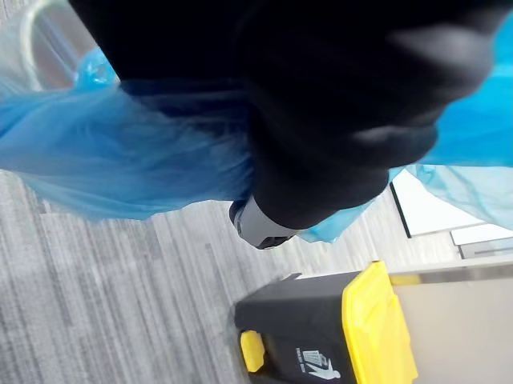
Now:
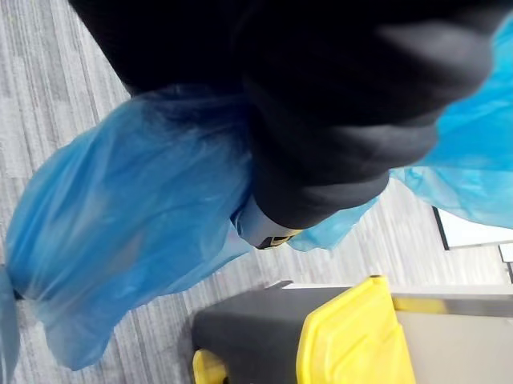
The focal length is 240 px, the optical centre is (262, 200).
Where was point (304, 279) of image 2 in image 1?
[307, 272]
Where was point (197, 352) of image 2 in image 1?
[243, 334]
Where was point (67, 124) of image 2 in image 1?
hidden
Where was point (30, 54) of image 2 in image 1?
hidden
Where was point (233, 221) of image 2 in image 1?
on the gripper
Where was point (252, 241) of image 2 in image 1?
on the gripper
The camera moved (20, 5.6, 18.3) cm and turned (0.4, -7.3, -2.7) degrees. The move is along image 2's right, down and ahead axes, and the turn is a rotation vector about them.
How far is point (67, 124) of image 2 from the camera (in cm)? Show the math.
In image 1: hidden, so can't triangulate
Estimated depth ≈ 65.6 cm
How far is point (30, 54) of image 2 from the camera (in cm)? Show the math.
In image 1: hidden, so can't triangulate
Estimated depth ≈ 63.0 cm
